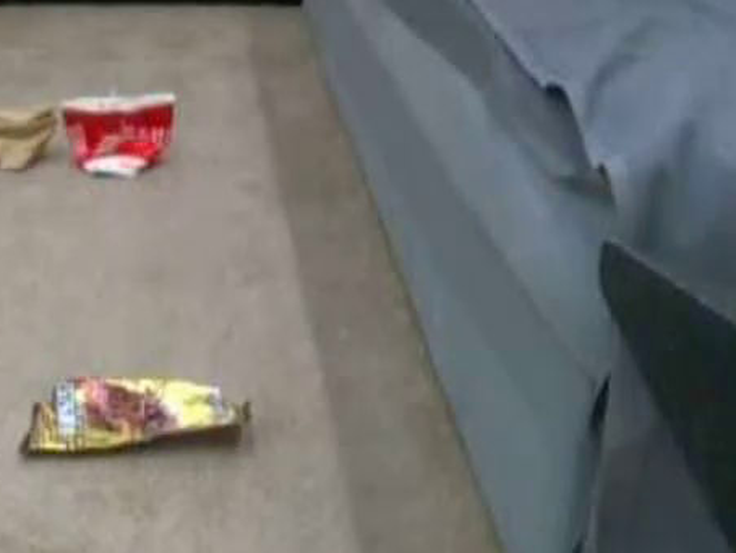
Is the crushed red-white cup at (119, 130) more remote from the camera than the point at (21, 268)? Yes or no?
Answer:
yes
Which is more close to camera, the point at (33, 362) or the point at (23, 263)?
Answer:
the point at (33, 362)
Is it the point at (78, 0) or the yellow-red snack wrapper at (133, 412) that's farther from the camera?
Answer:
the point at (78, 0)
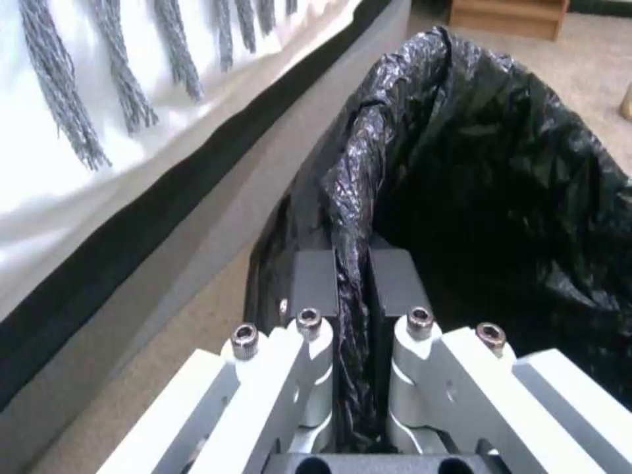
Is the point at (307, 401) more remote from the camera than the crinkled black bag at (501, 172)? Yes or no?
Answer:
no
Which is more close to camera, the point at (472, 93) or the point at (228, 228)?
Answer:
the point at (472, 93)
Is it the point at (380, 299) or the point at (80, 372) that's farther from the camera?
Answer:
the point at (80, 372)
